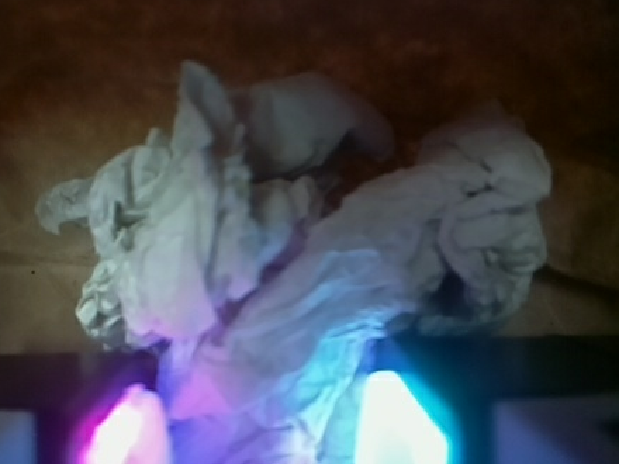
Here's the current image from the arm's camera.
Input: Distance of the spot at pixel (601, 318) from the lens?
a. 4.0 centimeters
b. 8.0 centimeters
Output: b
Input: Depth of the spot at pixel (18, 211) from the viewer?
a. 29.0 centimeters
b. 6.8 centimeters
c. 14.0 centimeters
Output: b
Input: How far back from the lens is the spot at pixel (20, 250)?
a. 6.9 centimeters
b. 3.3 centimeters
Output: a
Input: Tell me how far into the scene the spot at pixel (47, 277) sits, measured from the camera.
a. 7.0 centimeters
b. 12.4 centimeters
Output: a
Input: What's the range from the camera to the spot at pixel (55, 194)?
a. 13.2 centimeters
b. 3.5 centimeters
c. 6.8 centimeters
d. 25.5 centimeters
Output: c
